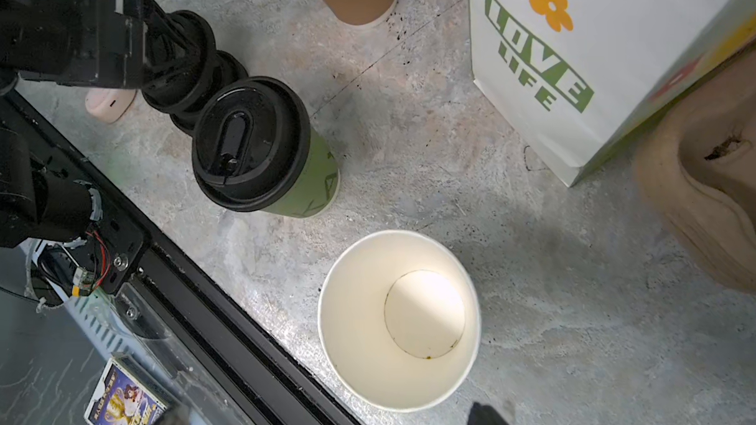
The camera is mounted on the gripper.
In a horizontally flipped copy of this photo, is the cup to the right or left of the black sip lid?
left
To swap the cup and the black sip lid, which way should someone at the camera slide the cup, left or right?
left
